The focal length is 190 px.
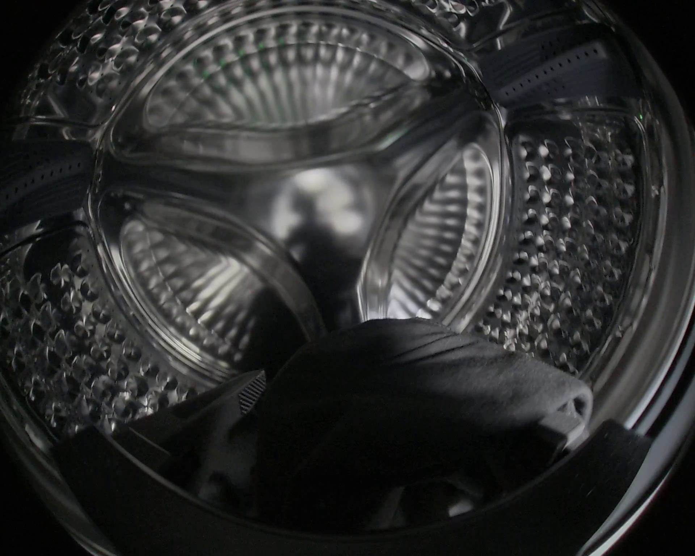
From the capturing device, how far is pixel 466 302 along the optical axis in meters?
0.23

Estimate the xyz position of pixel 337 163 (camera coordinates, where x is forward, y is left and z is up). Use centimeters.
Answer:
(12.3, 0.7, 8.3)

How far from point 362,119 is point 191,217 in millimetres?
157

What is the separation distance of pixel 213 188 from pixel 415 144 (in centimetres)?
16.8

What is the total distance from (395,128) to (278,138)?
9.1cm

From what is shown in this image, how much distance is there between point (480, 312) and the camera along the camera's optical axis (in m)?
0.22

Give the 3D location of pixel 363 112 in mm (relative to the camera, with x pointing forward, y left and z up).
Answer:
(114, -13, 127)

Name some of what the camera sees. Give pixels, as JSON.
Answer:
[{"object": "steel drum", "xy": [304, 93]}]

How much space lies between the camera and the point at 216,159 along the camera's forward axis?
113mm

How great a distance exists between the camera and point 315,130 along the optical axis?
0.11 metres

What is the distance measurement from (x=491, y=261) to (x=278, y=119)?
28.1cm

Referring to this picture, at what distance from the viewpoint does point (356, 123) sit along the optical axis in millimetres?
116

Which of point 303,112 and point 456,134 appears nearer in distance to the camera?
point 303,112

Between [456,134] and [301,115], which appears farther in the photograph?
[456,134]

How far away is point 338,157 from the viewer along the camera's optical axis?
0.401 ft

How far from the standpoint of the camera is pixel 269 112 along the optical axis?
10.7 cm

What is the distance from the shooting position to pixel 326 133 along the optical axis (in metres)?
0.12
